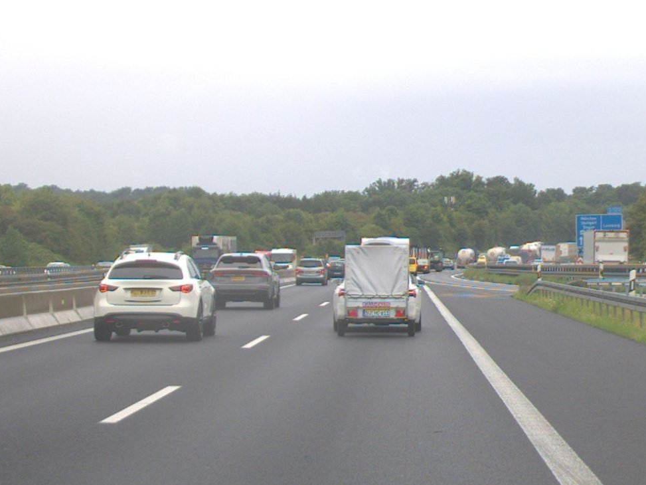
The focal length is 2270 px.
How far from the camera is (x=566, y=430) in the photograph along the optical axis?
65.9 feet

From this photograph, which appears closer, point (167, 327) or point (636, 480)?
point (636, 480)

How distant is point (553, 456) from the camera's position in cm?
1755

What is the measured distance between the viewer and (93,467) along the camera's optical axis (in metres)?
16.5

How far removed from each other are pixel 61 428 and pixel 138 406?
3.02 metres

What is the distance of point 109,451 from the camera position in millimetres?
17760

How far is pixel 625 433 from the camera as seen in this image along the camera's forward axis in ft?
64.6

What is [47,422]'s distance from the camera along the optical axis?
21.0 m

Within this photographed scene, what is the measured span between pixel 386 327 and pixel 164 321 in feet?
17.9

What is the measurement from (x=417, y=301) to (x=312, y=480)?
27889 mm

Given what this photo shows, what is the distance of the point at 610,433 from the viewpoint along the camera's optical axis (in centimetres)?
1973

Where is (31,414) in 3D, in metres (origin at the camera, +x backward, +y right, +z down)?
(-21.90, -2.78, 1.64)

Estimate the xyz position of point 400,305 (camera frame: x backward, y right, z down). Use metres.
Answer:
(-43.71, 1.49, 1.20)

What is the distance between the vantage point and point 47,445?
18.5 m

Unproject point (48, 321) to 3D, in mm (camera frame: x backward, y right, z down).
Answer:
(-46313, -5542, 1589)

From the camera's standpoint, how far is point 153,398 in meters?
24.3

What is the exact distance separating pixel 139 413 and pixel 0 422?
157cm

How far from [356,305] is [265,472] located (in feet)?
93.0

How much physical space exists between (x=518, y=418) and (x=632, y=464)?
458cm
